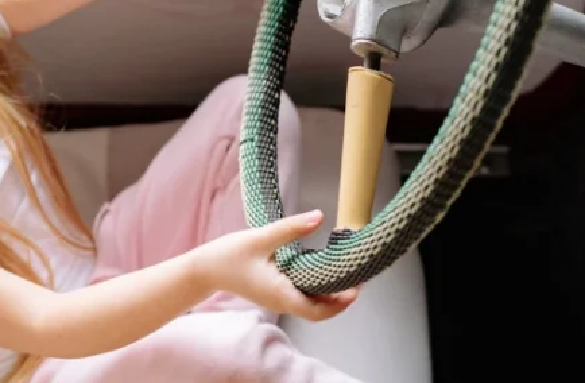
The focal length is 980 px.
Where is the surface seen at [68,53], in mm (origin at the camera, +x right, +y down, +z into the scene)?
(-249, -154, 1074)

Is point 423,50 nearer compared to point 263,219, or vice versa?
point 263,219

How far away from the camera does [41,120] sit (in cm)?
101

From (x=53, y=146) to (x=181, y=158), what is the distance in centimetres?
19

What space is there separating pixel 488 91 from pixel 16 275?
1.47ft

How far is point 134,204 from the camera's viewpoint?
92cm

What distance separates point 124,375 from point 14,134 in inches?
9.2

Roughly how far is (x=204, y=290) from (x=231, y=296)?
0.16 meters

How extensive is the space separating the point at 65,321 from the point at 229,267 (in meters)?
0.15

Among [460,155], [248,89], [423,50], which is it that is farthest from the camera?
[423,50]

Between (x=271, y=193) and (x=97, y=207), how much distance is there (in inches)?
17.6

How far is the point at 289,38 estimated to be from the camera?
0.64 meters

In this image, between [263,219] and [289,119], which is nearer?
[263,219]

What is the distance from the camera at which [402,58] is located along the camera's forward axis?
1068 mm

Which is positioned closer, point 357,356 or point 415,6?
point 415,6

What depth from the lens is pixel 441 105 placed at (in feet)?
3.78

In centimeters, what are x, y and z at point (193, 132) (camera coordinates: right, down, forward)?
(-9, -5, 92)

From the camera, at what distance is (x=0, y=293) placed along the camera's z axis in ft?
2.22

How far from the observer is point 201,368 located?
725 millimetres

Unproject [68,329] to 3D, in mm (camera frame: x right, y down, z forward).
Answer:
(-156, 97, 679)

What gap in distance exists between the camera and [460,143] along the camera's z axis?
15.7 inches

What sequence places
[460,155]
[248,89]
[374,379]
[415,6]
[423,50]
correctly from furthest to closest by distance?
[423,50] → [374,379] → [248,89] → [415,6] → [460,155]

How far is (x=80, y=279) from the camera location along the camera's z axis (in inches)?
34.8
